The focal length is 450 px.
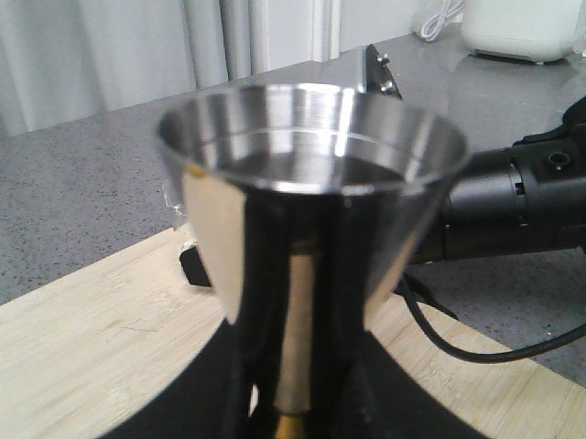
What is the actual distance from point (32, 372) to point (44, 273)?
0.355ft

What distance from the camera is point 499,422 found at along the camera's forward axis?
19.6 cm

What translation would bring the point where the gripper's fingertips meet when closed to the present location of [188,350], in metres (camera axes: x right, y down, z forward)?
(-0.054, 0.044, 0.116)

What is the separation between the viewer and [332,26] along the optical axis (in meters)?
0.846

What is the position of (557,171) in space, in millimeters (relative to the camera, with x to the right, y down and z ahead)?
(122, -14, 212)

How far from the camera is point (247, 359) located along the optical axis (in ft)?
0.263

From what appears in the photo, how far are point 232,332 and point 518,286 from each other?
0.272m

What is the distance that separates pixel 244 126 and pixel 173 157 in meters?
0.043

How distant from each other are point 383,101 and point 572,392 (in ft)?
0.615

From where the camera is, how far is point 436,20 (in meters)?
0.972

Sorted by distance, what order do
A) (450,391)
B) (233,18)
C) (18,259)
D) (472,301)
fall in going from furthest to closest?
(233,18)
(18,259)
(472,301)
(450,391)

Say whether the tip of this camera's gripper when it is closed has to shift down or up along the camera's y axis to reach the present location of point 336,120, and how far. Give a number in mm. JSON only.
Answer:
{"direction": "up", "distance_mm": 52}

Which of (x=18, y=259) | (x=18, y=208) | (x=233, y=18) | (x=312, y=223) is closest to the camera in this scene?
(x=312, y=223)

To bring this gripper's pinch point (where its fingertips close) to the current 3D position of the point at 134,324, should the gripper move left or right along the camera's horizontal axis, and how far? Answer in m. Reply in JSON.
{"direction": "left", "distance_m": 0.087}

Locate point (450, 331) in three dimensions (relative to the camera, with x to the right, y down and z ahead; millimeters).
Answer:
(83, 70, 242)

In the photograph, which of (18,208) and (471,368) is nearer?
(471,368)

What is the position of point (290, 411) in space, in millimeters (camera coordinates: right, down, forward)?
(-1, 36, 78)

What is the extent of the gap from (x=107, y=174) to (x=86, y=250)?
130 millimetres

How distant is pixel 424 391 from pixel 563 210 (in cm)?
17.6

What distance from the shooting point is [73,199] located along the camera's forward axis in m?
0.404

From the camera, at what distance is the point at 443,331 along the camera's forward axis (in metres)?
0.242

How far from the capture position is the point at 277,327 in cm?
6.9

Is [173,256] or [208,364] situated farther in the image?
[173,256]

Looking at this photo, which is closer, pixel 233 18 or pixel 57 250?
pixel 57 250

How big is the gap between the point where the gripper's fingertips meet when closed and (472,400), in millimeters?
134

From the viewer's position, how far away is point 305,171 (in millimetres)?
108

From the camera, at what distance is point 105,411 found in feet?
0.669
